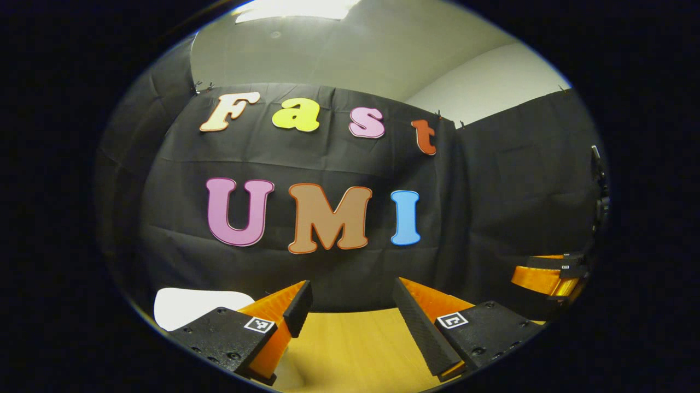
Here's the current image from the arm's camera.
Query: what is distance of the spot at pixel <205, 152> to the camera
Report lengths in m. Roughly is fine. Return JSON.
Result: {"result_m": 0.55}
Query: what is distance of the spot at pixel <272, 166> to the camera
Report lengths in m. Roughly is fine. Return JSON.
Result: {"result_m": 0.62}
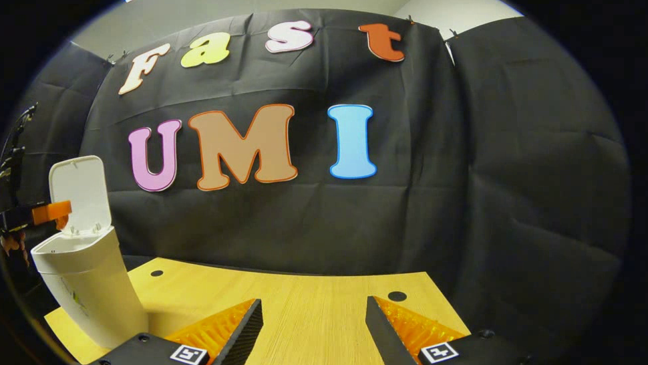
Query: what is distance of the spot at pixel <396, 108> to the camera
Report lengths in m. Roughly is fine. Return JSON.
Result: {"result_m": 0.74}
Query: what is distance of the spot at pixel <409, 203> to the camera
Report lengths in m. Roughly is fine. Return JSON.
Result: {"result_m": 0.75}
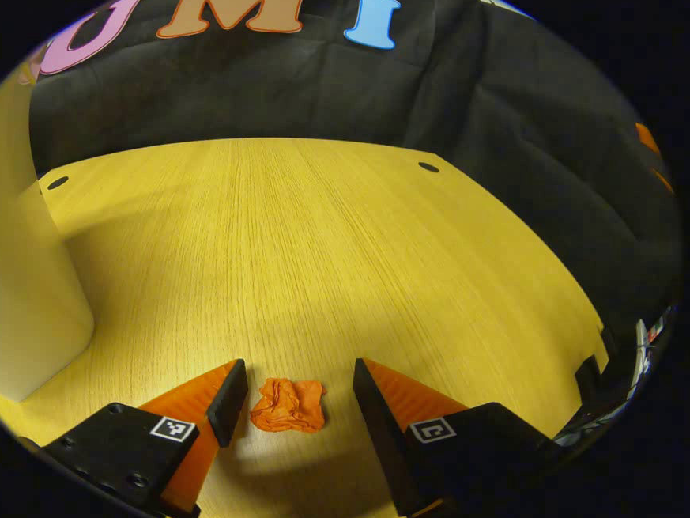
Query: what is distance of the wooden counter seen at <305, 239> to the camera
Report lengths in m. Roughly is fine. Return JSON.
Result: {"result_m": 0.26}
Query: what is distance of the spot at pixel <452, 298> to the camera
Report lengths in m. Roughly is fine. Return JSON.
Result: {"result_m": 0.25}
